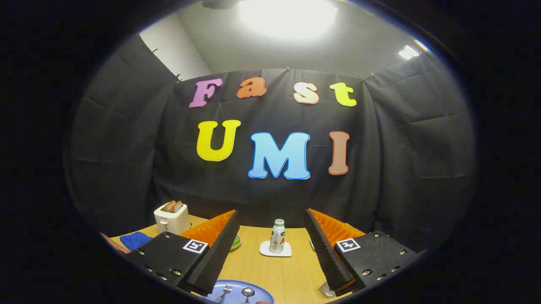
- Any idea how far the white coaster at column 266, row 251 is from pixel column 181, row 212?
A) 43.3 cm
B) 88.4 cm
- A
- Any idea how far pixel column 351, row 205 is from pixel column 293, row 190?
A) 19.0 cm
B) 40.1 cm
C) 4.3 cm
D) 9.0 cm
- B
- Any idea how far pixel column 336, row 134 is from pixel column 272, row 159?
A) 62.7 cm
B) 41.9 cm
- B
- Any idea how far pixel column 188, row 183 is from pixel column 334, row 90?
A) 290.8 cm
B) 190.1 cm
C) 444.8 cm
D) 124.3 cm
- D
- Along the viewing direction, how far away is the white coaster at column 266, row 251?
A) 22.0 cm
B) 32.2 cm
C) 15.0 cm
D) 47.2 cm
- D
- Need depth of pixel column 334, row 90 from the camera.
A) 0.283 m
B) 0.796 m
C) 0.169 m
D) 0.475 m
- B
